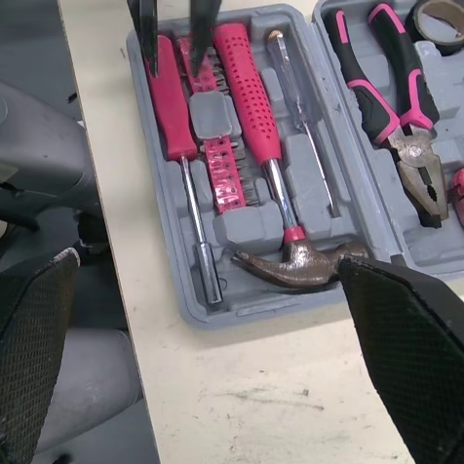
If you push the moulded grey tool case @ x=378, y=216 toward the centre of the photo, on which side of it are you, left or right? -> Right
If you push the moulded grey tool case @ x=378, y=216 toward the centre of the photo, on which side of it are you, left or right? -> Right
